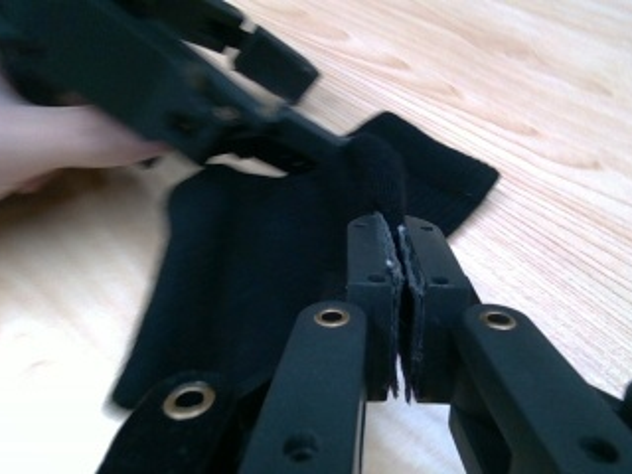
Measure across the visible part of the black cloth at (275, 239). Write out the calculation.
Physical size ≈ 15.3 cm
Endpoints: (128, 359), (414, 128)
Size in the image = √((414 − 128)² + (359 − 128)²) = 368 px
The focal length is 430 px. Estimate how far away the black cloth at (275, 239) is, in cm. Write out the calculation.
Depth = focal length × physical size ÷ size in the image = 430 × 15.3 ÷ 368 = 17.9 cm
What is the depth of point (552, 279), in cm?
16.2
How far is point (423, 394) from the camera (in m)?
0.08
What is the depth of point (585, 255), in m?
0.17
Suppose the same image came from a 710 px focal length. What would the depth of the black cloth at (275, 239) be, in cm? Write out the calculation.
Depth = focal length × physical size ÷ size in the image = 710 × 15.3 ÷ 368 = 29.5 cm
